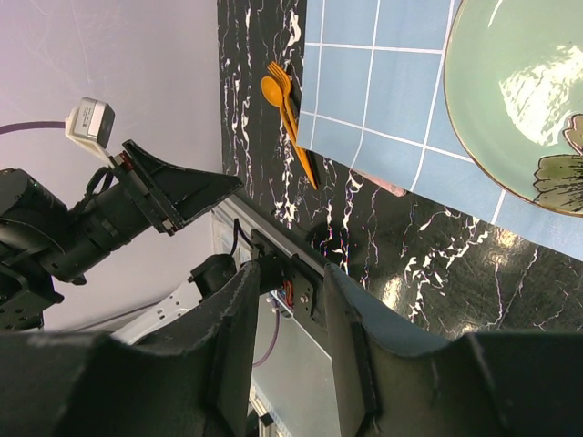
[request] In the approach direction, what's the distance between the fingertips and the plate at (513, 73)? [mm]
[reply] Around 163mm
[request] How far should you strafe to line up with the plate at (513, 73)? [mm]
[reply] 159mm to the right
